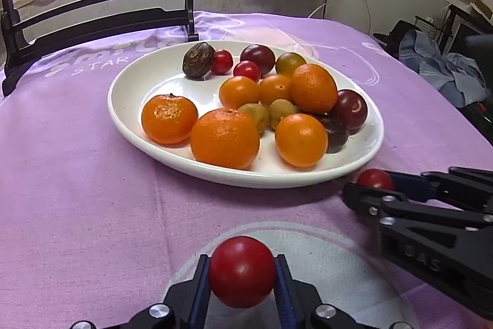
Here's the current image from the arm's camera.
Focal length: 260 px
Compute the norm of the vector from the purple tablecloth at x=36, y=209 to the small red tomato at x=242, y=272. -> Just about 164 mm.
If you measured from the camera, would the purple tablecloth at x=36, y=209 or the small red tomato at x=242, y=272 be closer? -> It looks like the small red tomato is nearer.
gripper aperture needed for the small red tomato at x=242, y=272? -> That'd be about 29 mm.
